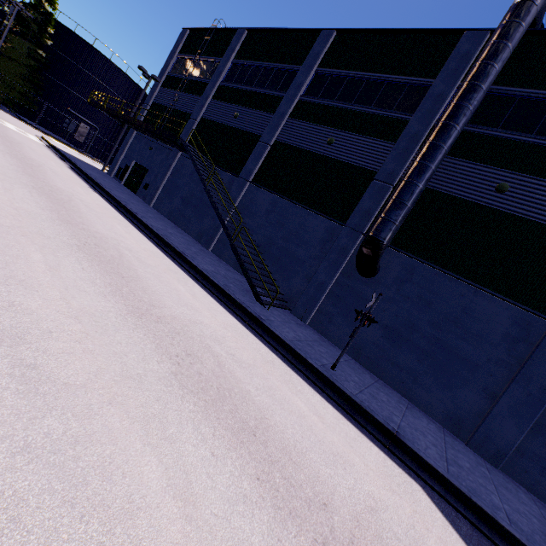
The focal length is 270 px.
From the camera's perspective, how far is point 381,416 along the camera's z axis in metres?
7.24

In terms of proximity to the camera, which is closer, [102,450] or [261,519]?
[102,450]

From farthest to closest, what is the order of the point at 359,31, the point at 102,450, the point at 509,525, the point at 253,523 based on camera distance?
the point at 359,31, the point at 509,525, the point at 253,523, the point at 102,450

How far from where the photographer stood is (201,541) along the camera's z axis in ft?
8.22

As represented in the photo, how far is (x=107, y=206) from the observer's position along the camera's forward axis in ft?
44.8

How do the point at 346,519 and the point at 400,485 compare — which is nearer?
the point at 346,519

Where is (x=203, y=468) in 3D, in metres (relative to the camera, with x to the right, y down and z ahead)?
(-0.81, 2.29, 3.20)

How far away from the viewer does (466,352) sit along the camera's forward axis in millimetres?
9820

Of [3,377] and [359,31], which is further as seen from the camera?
[359,31]

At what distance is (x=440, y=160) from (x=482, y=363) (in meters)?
7.62

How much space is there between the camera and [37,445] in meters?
2.48

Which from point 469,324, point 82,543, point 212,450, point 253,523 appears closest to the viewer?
point 82,543

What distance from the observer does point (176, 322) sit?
6234 millimetres

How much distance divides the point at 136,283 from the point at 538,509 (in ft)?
40.5

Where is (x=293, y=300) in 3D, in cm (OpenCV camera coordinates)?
(105, 139, 1366)

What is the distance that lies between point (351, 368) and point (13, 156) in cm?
1726

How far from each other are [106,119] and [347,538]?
49659 millimetres

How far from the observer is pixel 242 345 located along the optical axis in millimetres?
7191

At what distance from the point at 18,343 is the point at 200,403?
248 centimetres

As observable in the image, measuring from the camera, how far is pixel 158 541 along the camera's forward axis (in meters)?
2.33

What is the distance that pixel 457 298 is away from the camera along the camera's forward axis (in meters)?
10.3

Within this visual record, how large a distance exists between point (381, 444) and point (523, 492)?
5616 millimetres

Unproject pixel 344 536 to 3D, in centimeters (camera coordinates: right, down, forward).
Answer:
(90, 331, 343)
